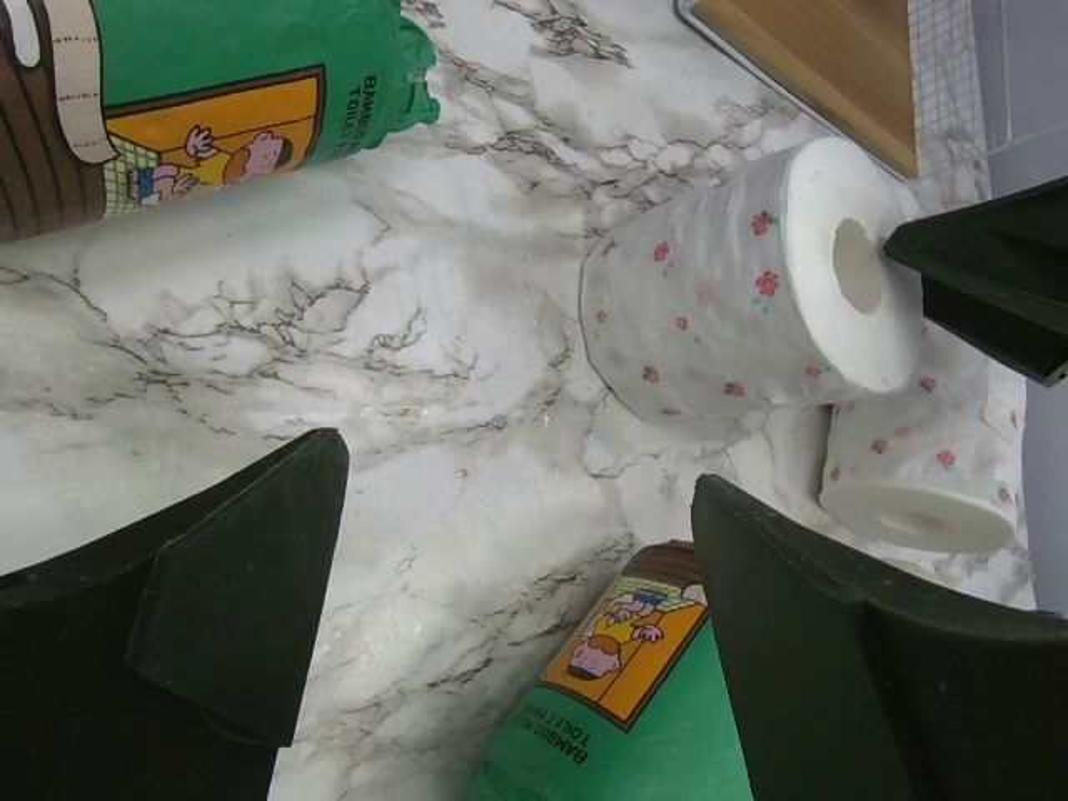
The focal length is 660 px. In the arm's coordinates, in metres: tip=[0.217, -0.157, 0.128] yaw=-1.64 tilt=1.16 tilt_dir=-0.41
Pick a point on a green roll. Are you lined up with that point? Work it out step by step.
Green roll: pixel (139, 104)
Spot straight below the gripper: (331, 502)
Error right in the picture ≈ -0.077 m
Error up in the picture ≈ 0.085 m
Picture right, in the arm's axes = (cos(yaw), sin(yaw)) = (cos(-1.64), sin(-1.64)) = (-0.069, -0.998)
Picture up, in the arm's axes = (-sin(yaw), cos(yaw)) = (0.998, -0.069)
Move = error right × picture right + error up × picture up = -0.077 × (-0.069, -0.998) + 0.085 × (0.998, -0.069) = (0.090, 0.071) m
Target = tip + move = (0.217, -0.157) + (0.090, 0.071) = (0.307, -0.086) m
Length of the move = √(0.090² + 0.071²) = 0.115 m
Lined up (within 0.02 m)? 0.115 ≥ 0.02, so no
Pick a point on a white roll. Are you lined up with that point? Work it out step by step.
White roll: pixel (751, 292)
Spot straight below the gripper: (331, 502)
Error right in the picture ≈ 0.120 m
Error up in the picture ≈ 0.076 m
Picture right, in the arm's axes = (cos(yaw), sin(yaw)) = (cos(-1.64), sin(-1.64)) = (-0.069, -0.998)
Picture up, in the arm's axes = (-sin(yaw), cos(yaw)) = (0.998, -0.069)
Move = error right × picture right + error up × picture up = 0.120 × (-0.069, -0.998) + 0.076 × (0.998, -0.069) = (0.068, -0.125) m
Target = tip + move = (0.217, -0.157) + (0.068, -0.125) = (0.285, -0.282) m
Length of the move = √(0.068² + (-0.125)²) = 0.142 m
Lined up (within 0.02 m)? 0.142 ≥ 0.02, so no
